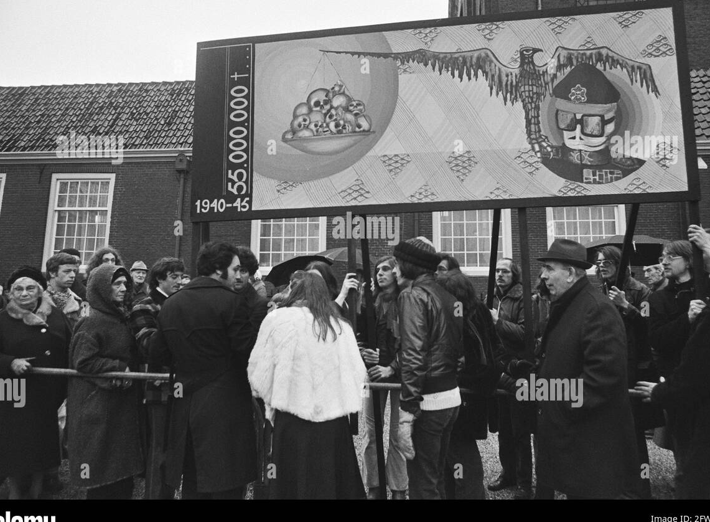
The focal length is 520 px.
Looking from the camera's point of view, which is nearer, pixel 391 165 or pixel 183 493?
pixel 183 493

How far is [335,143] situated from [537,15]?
2.09 m

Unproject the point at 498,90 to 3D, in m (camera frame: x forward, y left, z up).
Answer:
(4.48, -1.24, 1.48)

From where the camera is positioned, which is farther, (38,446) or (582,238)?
(582,238)

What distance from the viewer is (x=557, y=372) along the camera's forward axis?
3.47 metres

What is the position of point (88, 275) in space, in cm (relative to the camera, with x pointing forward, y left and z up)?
(438, 222, -12)

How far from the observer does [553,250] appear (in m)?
3.71

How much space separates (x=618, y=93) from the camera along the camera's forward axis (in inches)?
169

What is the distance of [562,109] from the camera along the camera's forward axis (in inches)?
172

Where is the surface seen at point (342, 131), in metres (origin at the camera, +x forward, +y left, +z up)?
(4.70, 0.11, 1.17)

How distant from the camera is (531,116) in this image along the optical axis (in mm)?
4414

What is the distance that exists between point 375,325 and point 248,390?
51.3 inches

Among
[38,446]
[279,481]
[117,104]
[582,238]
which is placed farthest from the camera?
[117,104]

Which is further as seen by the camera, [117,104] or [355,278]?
[117,104]

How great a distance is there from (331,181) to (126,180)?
1264 centimetres

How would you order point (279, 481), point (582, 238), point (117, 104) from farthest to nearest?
point (117, 104) → point (582, 238) → point (279, 481)

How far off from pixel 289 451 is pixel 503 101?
3309 mm

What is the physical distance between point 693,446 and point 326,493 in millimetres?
2433

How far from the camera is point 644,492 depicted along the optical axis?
390 cm

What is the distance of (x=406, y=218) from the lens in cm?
1400

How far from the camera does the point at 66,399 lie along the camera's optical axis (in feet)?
14.2

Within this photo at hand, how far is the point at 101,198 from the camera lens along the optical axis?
614 inches

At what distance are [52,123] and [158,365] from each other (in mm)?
15579
